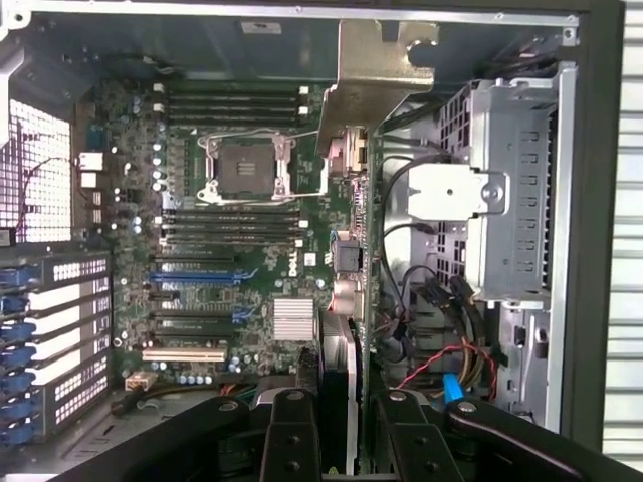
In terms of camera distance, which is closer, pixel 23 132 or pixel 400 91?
pixel 400 91

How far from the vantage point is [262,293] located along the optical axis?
0.42 meters

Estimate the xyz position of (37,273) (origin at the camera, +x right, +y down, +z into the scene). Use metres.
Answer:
(-0.225, 0.022, 0.311)

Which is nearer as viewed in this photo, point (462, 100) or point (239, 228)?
point (462, 100)

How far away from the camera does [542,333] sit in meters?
0.31

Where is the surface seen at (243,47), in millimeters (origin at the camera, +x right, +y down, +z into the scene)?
(-65, -168, 334)

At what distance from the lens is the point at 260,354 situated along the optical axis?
425mm

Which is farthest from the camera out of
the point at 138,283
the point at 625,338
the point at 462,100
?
the point at 625,338

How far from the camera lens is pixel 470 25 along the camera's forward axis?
273 mm

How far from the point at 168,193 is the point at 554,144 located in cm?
37.2

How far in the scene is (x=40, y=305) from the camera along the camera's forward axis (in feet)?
1.03

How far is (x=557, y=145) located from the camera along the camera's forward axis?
0.911 ft

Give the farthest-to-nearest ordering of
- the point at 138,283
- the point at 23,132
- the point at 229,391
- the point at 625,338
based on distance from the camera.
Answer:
the point at 625,338, the point at 138,283, the point at 229,391, the point at 23,132

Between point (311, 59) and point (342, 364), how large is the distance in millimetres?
312

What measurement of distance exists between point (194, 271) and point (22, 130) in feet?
0.63

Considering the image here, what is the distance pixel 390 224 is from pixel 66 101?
1.081 ft

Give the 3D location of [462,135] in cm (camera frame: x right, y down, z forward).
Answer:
(13.0, -10.2, 36.1)

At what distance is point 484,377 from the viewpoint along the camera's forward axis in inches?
13.50

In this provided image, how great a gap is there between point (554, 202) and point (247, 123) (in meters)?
0.29

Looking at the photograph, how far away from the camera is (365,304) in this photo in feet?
0.44

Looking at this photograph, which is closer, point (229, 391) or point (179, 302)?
point (229, 391)

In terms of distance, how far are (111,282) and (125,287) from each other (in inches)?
0.58

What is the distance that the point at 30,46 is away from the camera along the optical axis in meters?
0.28
